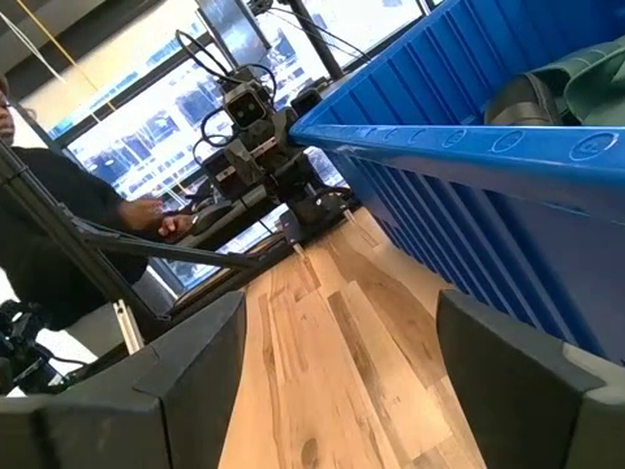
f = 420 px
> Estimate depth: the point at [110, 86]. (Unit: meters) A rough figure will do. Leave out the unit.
3.54
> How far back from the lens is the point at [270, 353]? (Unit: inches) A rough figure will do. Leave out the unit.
21
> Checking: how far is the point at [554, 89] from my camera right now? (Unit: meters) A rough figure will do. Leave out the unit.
0.52
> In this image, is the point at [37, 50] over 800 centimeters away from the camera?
no
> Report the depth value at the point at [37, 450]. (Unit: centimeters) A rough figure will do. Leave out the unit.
4
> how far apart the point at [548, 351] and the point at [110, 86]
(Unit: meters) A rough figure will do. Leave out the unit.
4.10
